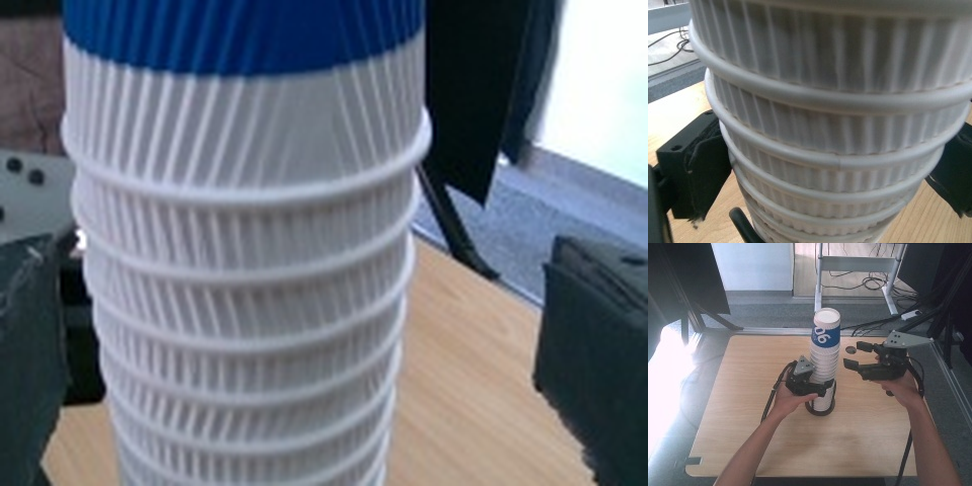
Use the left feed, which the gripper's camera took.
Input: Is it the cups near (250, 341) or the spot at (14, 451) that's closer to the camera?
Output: spot at (14, 451)
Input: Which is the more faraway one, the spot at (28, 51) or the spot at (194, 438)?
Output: spot at (28, 51)
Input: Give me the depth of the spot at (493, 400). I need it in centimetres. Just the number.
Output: 50.2
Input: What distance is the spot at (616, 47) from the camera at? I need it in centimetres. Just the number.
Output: 179.8
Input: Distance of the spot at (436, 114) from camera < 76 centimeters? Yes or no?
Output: No
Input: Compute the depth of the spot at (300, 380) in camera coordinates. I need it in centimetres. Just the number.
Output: 14.4
